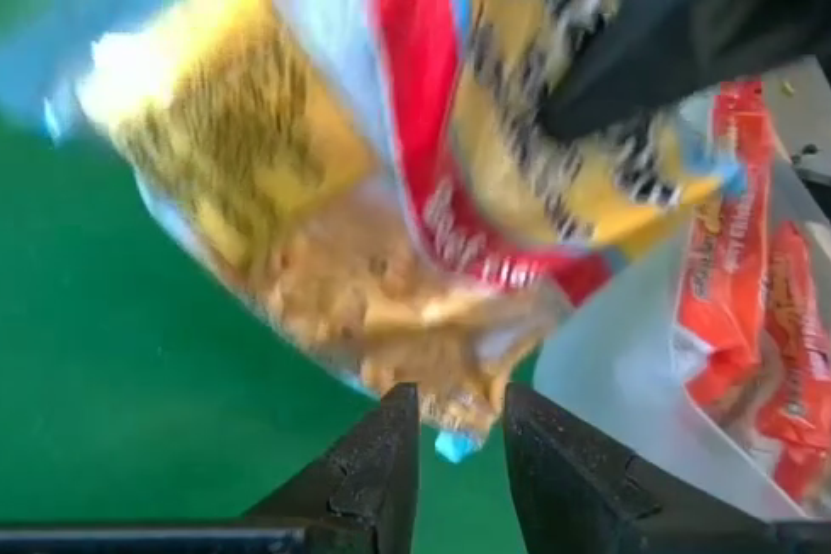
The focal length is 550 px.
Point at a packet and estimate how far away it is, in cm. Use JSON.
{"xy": [719, 296], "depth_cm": 18.1}
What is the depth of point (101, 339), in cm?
13.5
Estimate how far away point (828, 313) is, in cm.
28.5
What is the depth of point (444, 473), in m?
0.183
